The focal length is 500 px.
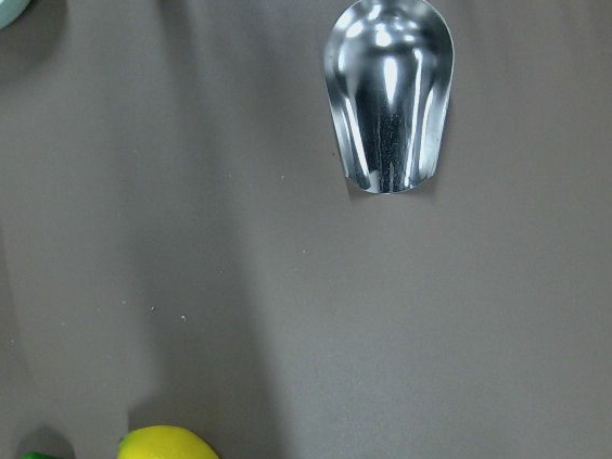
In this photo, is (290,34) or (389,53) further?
(290,34)

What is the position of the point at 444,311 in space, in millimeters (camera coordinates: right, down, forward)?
(112, 67, 408)

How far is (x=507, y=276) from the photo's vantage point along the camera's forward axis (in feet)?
1.329

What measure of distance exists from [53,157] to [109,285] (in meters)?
0.118

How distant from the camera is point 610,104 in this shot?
401 millimetres

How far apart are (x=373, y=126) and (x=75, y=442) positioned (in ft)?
1.170

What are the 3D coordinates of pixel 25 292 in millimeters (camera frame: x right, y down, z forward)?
(-236, 53, 423)

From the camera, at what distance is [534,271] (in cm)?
40.4

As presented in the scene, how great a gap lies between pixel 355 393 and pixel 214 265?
155 mm

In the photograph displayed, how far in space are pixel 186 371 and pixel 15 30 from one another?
0.324 meters

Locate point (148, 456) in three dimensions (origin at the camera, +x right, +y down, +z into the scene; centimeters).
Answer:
(-11.5, 16.5, 36.8)

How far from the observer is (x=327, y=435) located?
41.2cm

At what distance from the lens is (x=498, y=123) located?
1.327 feet

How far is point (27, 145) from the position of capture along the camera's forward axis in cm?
42.2

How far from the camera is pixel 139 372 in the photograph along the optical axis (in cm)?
41.9

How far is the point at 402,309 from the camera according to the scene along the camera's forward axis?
409mm

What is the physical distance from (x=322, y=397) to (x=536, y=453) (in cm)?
17.6

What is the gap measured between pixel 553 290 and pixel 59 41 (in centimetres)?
45.8

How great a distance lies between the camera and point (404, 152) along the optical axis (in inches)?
15.20
